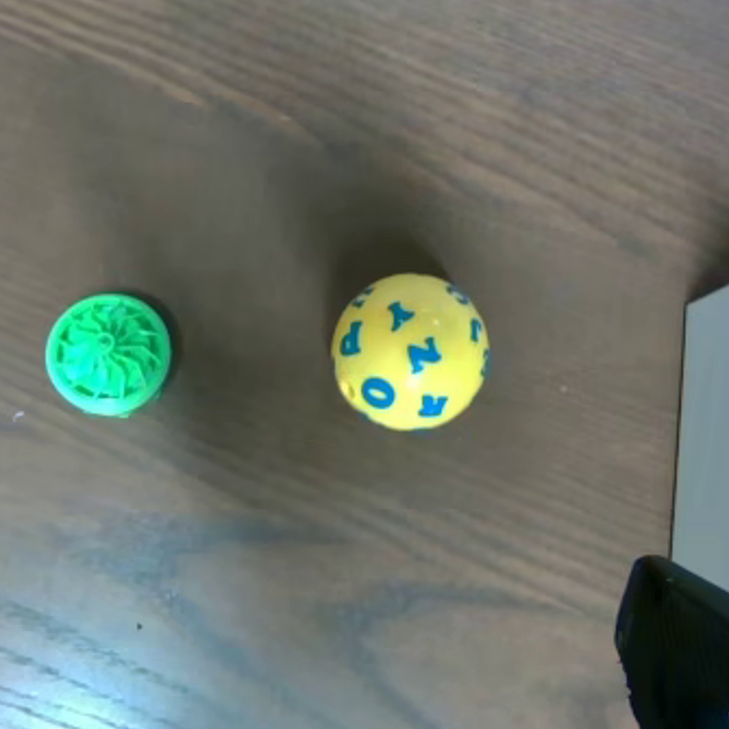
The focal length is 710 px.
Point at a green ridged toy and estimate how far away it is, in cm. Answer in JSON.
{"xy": [109, 336], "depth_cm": 29.5}
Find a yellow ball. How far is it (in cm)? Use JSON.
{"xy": [410, 347], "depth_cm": 26.9}
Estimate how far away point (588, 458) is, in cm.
33.2
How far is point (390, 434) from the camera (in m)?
0.325
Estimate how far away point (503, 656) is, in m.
0.305
